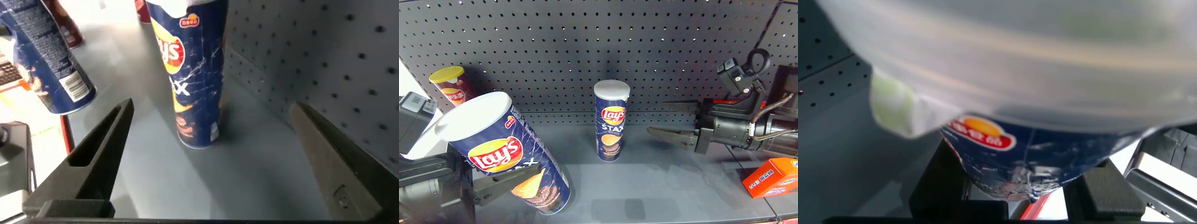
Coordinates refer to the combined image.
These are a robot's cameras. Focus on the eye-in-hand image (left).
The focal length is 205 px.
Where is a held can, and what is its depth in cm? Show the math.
Position in the image: (50, 63)
Edges: (16, 69), (65, 39)
Size in the image = sqrt((65 - 16)^2 + (69 - 39)^2) = 57 px
True size ≈ 6.2 cm
Distance from the camera = focal length * true size / size in the image = 205 * 6.2 / 57 = 22.3 cm
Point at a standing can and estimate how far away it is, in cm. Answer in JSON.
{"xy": [193, 81], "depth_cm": 19.3}
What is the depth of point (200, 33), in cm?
15.7
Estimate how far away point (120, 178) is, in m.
0.276
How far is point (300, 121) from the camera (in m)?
0.111
